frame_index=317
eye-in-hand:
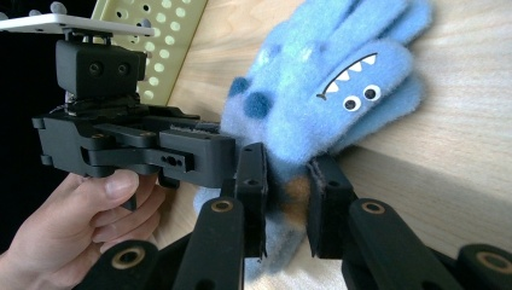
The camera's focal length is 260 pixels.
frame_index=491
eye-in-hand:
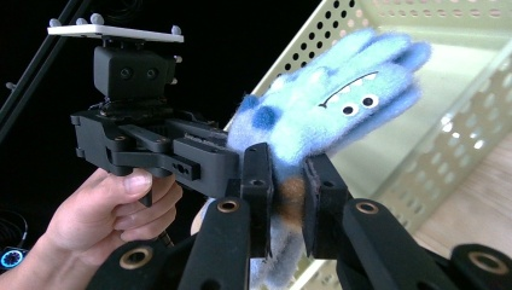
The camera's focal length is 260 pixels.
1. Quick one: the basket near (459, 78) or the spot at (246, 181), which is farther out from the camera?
The basket near (459, 78)
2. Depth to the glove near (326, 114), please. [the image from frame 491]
Roughly 91mm
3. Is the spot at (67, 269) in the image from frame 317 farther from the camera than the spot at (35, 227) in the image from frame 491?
No
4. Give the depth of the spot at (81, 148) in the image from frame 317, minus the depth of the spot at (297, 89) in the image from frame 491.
25mm
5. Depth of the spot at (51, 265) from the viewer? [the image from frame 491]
Roughly 200mm
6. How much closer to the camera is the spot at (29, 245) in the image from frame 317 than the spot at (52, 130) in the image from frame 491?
634mm
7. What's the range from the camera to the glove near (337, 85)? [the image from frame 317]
Roughly 100mm
